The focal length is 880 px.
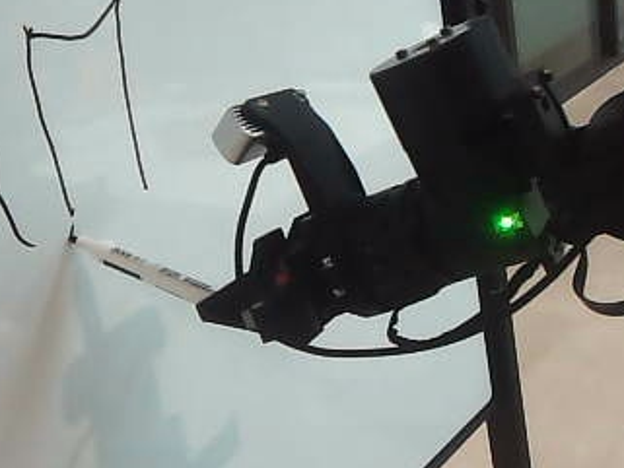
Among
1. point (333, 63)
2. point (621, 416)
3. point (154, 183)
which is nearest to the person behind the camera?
point (154, 183)

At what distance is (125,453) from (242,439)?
0.11 m

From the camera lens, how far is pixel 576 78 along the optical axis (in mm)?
4269

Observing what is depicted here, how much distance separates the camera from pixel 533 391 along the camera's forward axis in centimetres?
220.4

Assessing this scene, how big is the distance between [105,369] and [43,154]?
0.15 m

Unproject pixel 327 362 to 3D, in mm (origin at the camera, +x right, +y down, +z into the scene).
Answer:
(13, 111, 763)

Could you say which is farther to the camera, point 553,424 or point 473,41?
point 553,424

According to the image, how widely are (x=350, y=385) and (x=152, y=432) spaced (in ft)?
0.73

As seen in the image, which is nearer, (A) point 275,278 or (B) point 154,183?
(A) point 275,278

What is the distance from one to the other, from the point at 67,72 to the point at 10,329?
161 mm

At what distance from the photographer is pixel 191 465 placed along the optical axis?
65.6cm

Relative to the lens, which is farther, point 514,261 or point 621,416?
point 621,416

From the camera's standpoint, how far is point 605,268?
273.5 centimetres

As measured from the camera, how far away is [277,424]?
72.3 cm

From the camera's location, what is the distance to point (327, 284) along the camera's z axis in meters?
0.45

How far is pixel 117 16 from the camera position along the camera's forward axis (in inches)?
22.29

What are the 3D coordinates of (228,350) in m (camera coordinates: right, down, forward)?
(-0.064, 0.089, 0.672)

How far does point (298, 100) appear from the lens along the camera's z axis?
474 millimetres

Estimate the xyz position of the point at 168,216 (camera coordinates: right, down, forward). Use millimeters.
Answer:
(-101, -12, 614)

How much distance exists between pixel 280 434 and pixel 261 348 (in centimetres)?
8.0

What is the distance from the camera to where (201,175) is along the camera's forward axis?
0.63m

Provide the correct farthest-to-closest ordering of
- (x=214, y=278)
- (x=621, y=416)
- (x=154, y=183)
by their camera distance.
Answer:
(x=621, y=416) > (x=214, y=278) > (x=154, y=183)
